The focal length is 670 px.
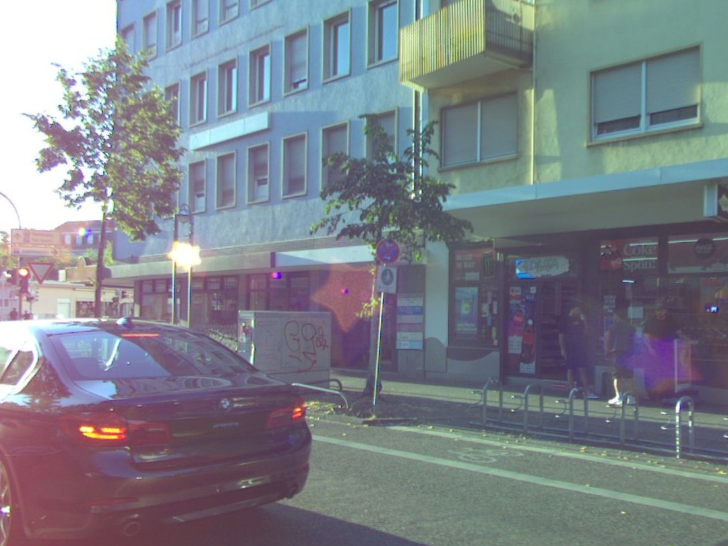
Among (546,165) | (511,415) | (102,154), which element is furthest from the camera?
(102,154)

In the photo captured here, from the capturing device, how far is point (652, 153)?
12.5 m

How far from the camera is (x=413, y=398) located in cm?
1262

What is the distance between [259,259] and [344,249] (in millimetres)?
2294

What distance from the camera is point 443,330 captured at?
629 inches

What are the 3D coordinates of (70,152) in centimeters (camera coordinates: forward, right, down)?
(1894, -789, -314)

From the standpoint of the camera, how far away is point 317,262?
17.0 meters

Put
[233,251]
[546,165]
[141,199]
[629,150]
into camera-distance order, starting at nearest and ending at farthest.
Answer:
[629,150]
[546,165]
[141,199]
[233,251]

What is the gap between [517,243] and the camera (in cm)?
1420

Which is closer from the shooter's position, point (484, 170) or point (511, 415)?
point (511, 415)

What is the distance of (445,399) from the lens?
41.3 ft

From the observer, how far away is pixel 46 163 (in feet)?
61.8

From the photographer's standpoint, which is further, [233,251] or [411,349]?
[233,251]

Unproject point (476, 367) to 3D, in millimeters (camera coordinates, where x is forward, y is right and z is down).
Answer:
(15231, 2598, 2104)

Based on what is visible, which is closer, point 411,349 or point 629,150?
point 629,150

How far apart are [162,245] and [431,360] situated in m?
13.4

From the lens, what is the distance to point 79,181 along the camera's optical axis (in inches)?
751

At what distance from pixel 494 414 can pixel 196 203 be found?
16353mm

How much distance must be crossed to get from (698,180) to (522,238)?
419 cm

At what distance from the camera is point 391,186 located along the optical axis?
11.1 metres

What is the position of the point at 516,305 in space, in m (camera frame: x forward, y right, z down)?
(14.62, 3.37, 0.70)

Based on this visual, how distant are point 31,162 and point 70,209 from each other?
5.75 ft

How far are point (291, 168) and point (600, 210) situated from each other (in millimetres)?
10237
